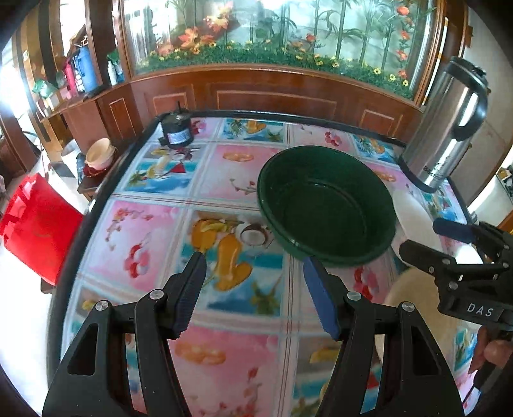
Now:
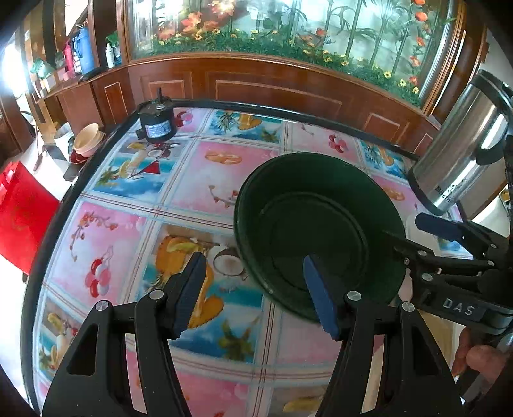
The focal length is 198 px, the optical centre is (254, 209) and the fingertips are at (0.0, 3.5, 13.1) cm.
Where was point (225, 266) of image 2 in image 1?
[250, 238]
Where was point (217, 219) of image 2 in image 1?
[240, 203]
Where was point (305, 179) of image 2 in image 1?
[307, 167]
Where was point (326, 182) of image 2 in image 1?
[324, 168]
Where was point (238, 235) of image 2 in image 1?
[258, 215]
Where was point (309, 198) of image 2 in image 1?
[312, 182]
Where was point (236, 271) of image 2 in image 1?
[260, 241]
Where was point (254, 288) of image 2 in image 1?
[275, 253]
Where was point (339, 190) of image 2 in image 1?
[335, 173]
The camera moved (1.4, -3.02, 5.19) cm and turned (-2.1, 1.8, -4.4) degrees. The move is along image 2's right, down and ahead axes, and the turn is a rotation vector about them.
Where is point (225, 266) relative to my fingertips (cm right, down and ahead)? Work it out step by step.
Match in image 1: (250, 238)
Lens distortion: small
Without the rotation = (250, 238) rotated by (2.1, -1.8, 4.4) degrees = (242, 230)
Parallax in y = 230 - 266 = -36 px
Pixels from centre = 230 - 209 = 21 px
Depth = (focal length · move down - pixels from centre · move ahead) / parallax = (198 · (-3.02) - 21 · 5.19) / (-36) = (-597.96 - 108.99) / (-36) = -706.95 / (-36) = 19.6 cm
Right of the camera ≈ -2.9 cm
Down from the camera ≈ 5.8 cm
Offset = (right, down, depth) - fingertips = (-2.9, 5.8, 19.6) - (0.0, 3.5, 13.1) = (-2.9, 2.3, 6.5) cm
Would closing now pinch that exact spot? no
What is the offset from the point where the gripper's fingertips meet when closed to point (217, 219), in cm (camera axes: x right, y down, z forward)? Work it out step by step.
Match in image 1: (240, 203)
Lens distortion: small
Without the rotation = (240, 203) rotated by (2.1, -1.8, 4.4) degrees = (234, 194)
Parallax in y = 194 - 219 = -25 px
Pixels from centre = 194 - 209 = -15 px
Depth = (focal length · move down - pixels from centre · move ahead) / parallax = (198 · (-3.02) - (-15) · 5.19) / (-25) = (-597.96 - (-77.85)) / (-25) = -520.11 / (-25) = 20.8 cm
Right of the camera = (x - centre x) · depth / focal length = (217 - 254) · 20.8 / 198 = -3.9 cm
Down from the camera = (y - centre y) · depth / focal length = (219 - 209) · 20.8 / 198 = 1.1 cm
Offset = (right, down, depth) - fingertips = (-3.9, 1.1, 20.8) - (0.0, 3.5, 13.1) = (-3.9, -2.4, 7.7) cm
Would closing now pinch that exact spot? no
